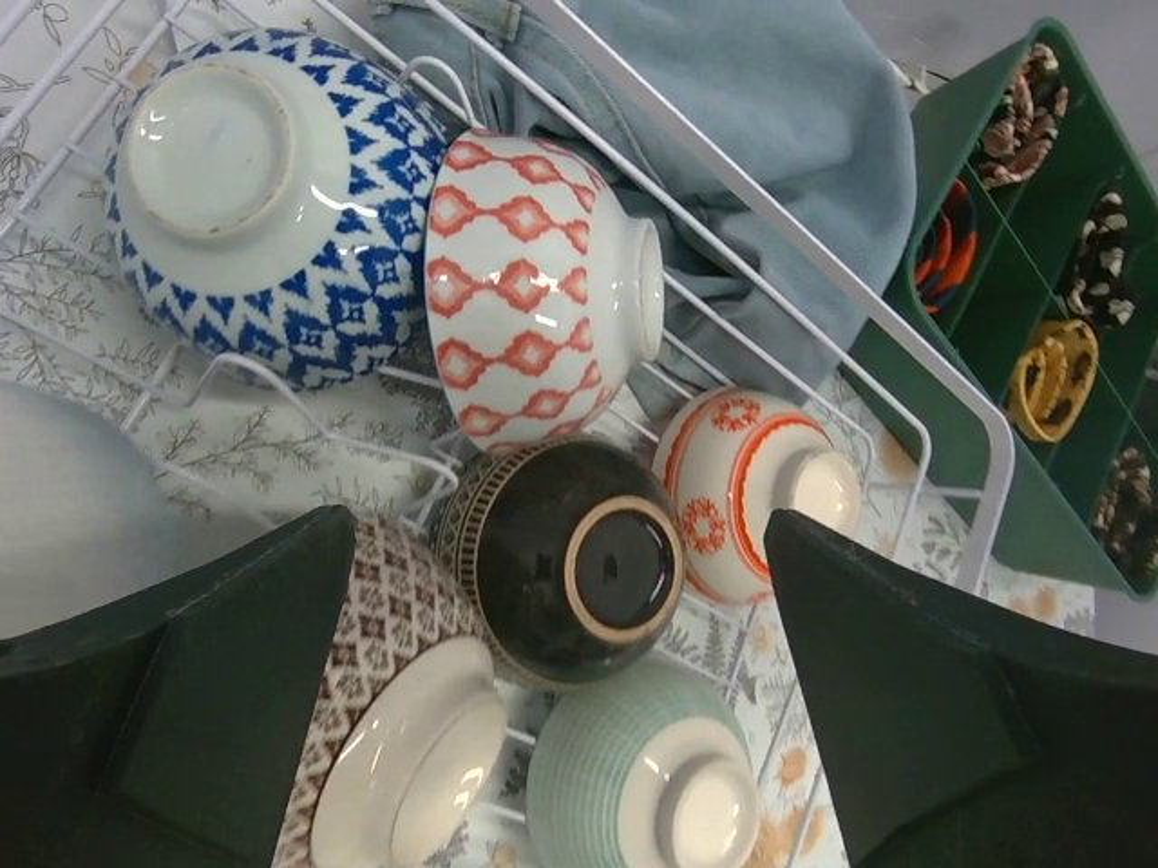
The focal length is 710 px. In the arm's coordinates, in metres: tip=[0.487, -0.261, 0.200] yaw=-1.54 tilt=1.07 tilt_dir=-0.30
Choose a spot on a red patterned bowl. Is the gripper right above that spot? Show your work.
Red patterned bowl: at (545, 279)
Where the gripper would land: (409, 520)
Error right in the picture ≈ 0.023 m
Error up in the picture ≈ 0.071 m
Picture right, in the arm's axes = (cos(yaw), sin(yaw)) = (cos(-1.54), sin(-1.54)) = (0.031, -1.000)
Picture up, in the arm's axes = (-sin(yaw), cos(yaw)) = (1.000, 0.031)
Move = error right · picture right + error up · picture up = 0.023 · (0.031, -1.000) + 0.071 · (1.000, 0.031) = (0.072, -0.021) m
Target = tip + move = (0.487, -0.261) + (0.072, -0.021) = (0.559, -0.282) m
Length of the move = √(0.072² + (-0.021)²) = 0.075 m
Lined up (within 0.02 m)? 0.075 ≥ 0.02, so no
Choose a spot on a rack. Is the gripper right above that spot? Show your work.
Rack: at (170, 380)
Where the gripper would land: (409, 520)
Error right in the picture ≈ -0.070 m
Error up in the picture ≈ 0.052 m
Picture right, in the arm's axes = (cos(yaw), sin(yaw)) = (cos(-1.54), sin(-1.54)) = (0.031, -1.000)
Picture up, in the arm's axes = (-sin(yaw), cos(yaw)) = (1.000, 0.031)
Move = error right · picture right + error up · picture up = -0.070 · (0.031, -1.000) + 0.052 · (1.000, 0.031) = (0.050, 0.072) m
Target = tip + move = (0.487, -0.261) + (0.050, 0.072) = (0.537, -0.189) m
Length of the move = √(0.050² + 0.072²) = 0.088 m
Lined up (within 0.02 m)? 0.088 ≥ 0.02, so no
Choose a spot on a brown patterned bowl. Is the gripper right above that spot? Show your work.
Brown patterned bowl: at (404, 742)
Where the gripper would land: (409, 520)
Error right in the picture ≈ -0.015 m
Error up in the picture ≈ -0.057 m
Picture right, in the arm's axes = (cos(yaw), sin(yaw)) = (cos(-1.54), sin(-1.54)) = (0.031, -1.000)
Picture up, in the arm's axes = (-sin(yaw), cos(yaw)) = (1.000, 0.031)
Move = error right · picture right + error up · picture up = -0.015 · (0.031, -1.000) + (-0.057) · (1.000, 0.031) = (-0.057, 0.013) m
Target = tip + move = (0.487, -0.261) + (-0.057, 0.013) = (0.430, -0.248) m
Length of the move = √((-0.057)² + 0.013²) = 0.058 m
Lined up (within 0.02 m)? 0.058 ≥ 0.02, so no
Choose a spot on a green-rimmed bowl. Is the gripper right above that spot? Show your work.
Green-rimmed bowl: at (641, 782)
Where the gripper would land: (409, 520)
Error right in the picture ≈ 0.098 m
Error up in the picture ≈ -0.103 m
Picture right, in the arm's axes = (cos(yaw), sin(yaw)) = (cos(-1.54), sin(-1.54)) = (0.031, -1.000)
Picture up, in the arm's axes = (-sin(yaw), cos(yaw)) = (1.000, 0.031)
Move = error right · picture right + error up · picture up = 0.098 · (0.031, -1.000) + (-0.103) · (1.000, 0.031) = (-0.100, -0.101) m
Target = tip + move = (0.487, -0.261) + (-0.100, -0.101) = (0.387, -0.362) m
Length of the move = √((-0.100)² + (-0.101)²) = 0.142 m
Lined up (within 0.02 m)? 0.142 ≥ 0.02, so no
